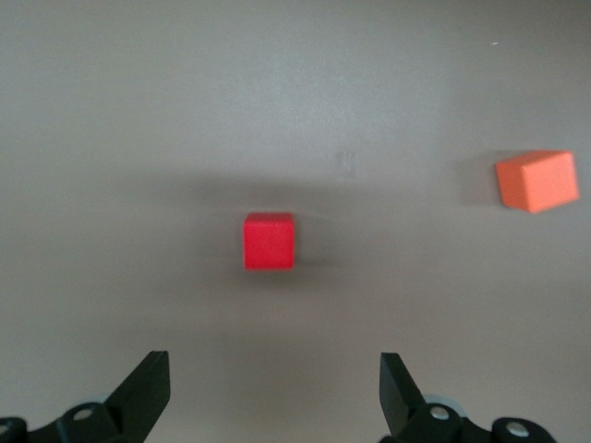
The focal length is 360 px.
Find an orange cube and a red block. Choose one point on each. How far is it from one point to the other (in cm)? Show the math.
Orange cube: pixel (538, 179), depth ≈ 34.9 cm
Red block: pixel (270, 231), depth ≈ 35.3 cm
Difference in the image plane ≈ 26.9 cm
Depth difference = 35.3 - 34.9 = 0.4 cm
Straight-line distance = √(difference in the image plane² + depth difference²) = √(26.9² + 0.4²) = 26.9 cm
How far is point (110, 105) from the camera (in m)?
0.362
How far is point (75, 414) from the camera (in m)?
0.103
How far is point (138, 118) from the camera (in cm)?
36.6
